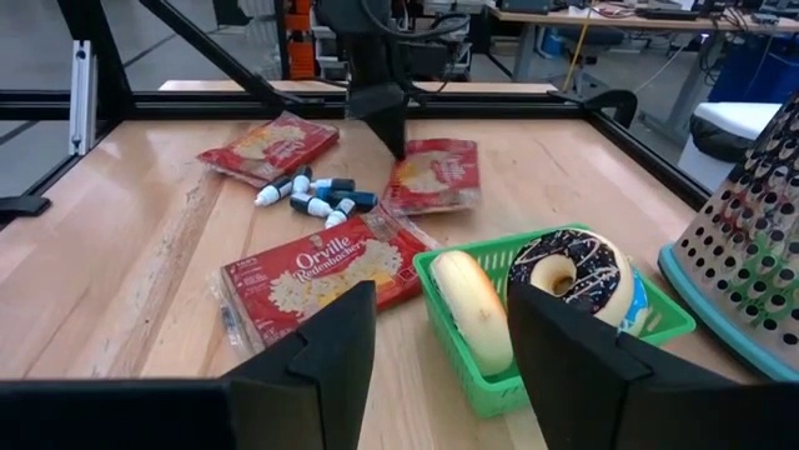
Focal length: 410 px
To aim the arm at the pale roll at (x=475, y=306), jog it 3.1 cm right and 6.7 cm down.
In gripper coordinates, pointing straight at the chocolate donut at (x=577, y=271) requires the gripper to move down.
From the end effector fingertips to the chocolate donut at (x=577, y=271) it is 17.4 cm.
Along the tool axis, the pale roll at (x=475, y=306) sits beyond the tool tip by 10.2 cm.
